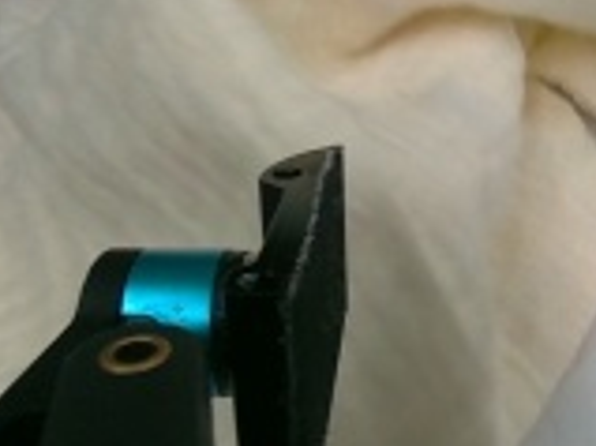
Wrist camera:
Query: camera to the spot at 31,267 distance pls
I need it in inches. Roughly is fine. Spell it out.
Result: Eight inches.
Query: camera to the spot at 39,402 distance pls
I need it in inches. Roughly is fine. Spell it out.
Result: Three inches.
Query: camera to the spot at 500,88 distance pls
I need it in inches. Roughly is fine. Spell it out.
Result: Seven inches.
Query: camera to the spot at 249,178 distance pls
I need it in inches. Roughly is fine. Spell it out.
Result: Seven inches.
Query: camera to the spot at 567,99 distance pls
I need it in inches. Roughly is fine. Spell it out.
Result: Seven inches.
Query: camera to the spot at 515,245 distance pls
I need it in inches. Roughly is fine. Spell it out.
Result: Seven inches.
